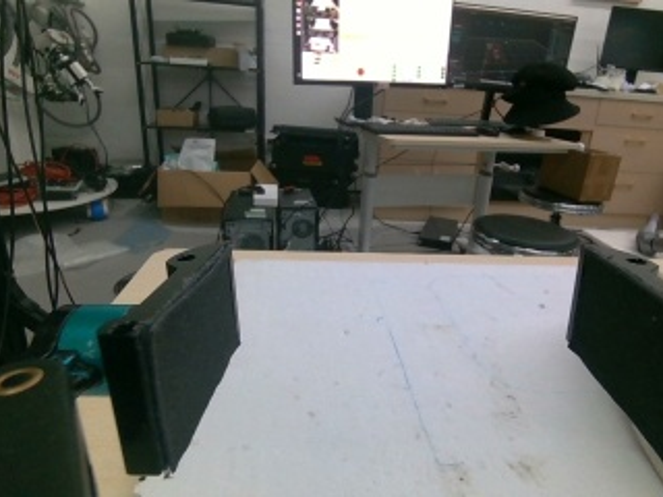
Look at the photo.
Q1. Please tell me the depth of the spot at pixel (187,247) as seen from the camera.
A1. About 2200 millimeters.

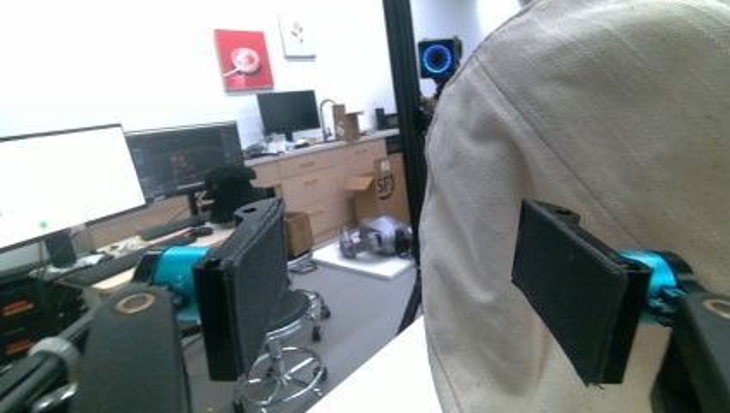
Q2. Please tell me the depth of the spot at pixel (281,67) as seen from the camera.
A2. About 3546 millimeters.

